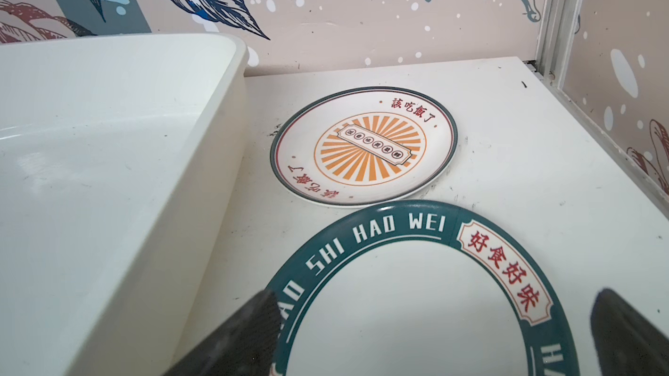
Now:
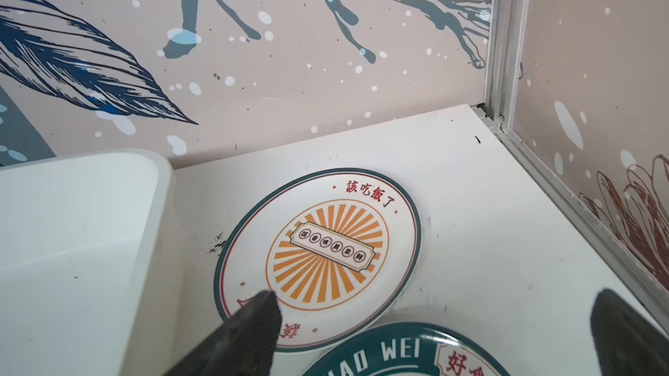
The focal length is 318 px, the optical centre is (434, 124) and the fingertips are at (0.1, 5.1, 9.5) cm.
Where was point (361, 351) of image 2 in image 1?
[390, 216]
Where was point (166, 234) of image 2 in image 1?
[229, 107]
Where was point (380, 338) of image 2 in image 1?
[409, 209]
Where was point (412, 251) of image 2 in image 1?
[446, 155]
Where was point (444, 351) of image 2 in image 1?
[467, 230]
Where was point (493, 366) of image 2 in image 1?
[515, 247]
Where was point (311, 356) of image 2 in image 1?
[345, 210]
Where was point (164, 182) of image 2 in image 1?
[237, 59]
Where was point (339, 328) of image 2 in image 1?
[372, 197]
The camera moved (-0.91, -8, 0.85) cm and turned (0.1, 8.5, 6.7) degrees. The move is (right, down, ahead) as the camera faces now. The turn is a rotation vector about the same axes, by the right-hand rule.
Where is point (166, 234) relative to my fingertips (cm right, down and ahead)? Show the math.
In image 1: (229, 107)
Lens distortion: small, but non-square pixels can throw off triangulation
Depth ≈ 23.2 cm
Right of the camera ≈ -19.6 cm
Down from the camera ≈ 7.5 cm
From the fingertips = (right, down, depth) - fingertips = (-19.6, 7.5, 23.2) - (0.1, 5.1, 9.5) = (-19.7, 2.4, 13.7) cm
Between the fingers? no
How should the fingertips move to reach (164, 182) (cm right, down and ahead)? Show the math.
In image 1: (237, 59)
Lens distortion: small, but non-square pixels can throw off triangulation
Depth ≈ 25.0 cm
Right of the camera ≈ -21.3 cm
Down from the camera ≈ 4.2 cm
From the fingertips = (right, down, depth) - fingertips = (-21.3, 4.2, 25.0) - (0.1, 5.1, 9.5) = (-21.4, -0.9, 15.5) cm
Between the fingers? no
